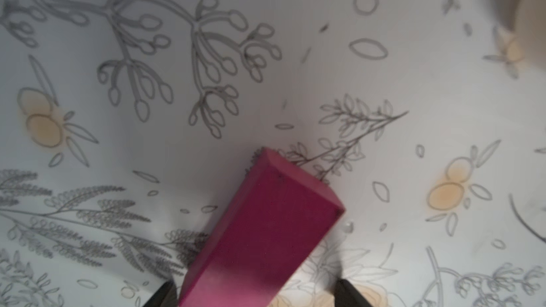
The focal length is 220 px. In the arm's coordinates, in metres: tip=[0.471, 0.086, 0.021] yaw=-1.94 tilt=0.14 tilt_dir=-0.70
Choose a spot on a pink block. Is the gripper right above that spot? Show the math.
Pink block: pixel (283, 210)
Going straight down, the gripper lands at: (253, 289)
Gap right in the image ≈ 0.008 m
Gap up in the image ≈ 0.045 m
Image right, in the arm's axes = (cos(yaw), sin(yaw)) = (cos(-1.94), sin(-1.94)) = (-0.361, -0.933)
Image up, in the arm's axes = (-sin(yaw), cos(yaw)) = (0.933, -0.361)
Move = gap right * image right + gap up * image up = 0.008 * (-0.361, -0.933) + 0.045 * (0.933, -0.361) = (0.039, -0.024) m
New position = tip + move = (0.471, 0.086) + (0.039, -0.024) = (0.510, 0.062) m
Distance to move = sqrt(0.039^2 + (-0.024)^2) = 0.046 m
Lined up (within 0.02 m)? 0.046 >= 0.02, so no
